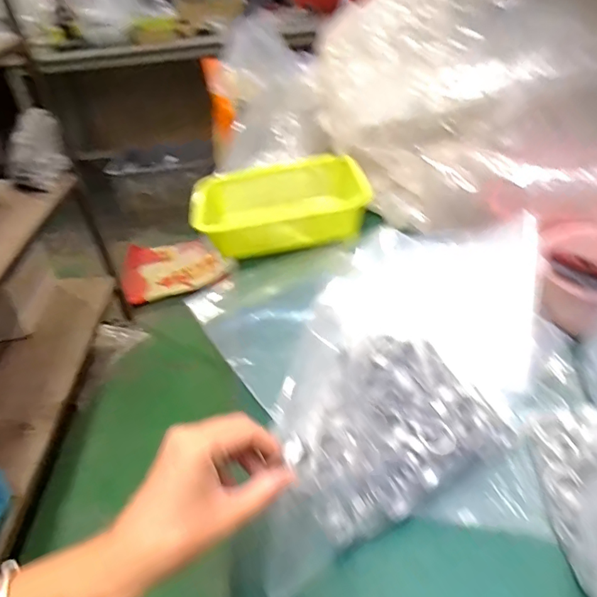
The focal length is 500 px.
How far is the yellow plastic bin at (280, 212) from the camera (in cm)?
81.9
